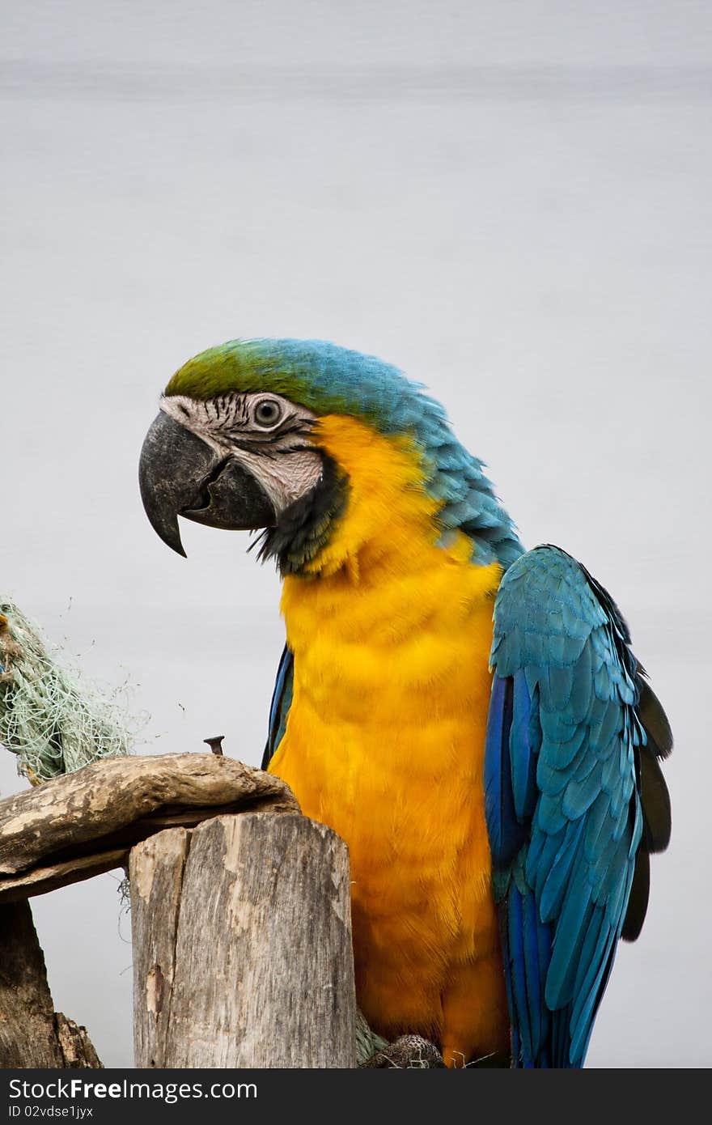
<question>What's the camera's distance to the macaw at pixel 432,694 in cm? Number only.</question>
<answer>66.2</answer>
<question>What's the distance to the point at 37,762 from the camera position in cm? Number only.</question>
<answer>68.7</answer>
<question>i need the depth for the point at 282,390
(in cm) Number only.</question>
<answer>66.5</answer>
<question>Say whether the point at 477,884 is located less than 89 centimetres from the camera that shot this.</question>
<answer>yes</answer>
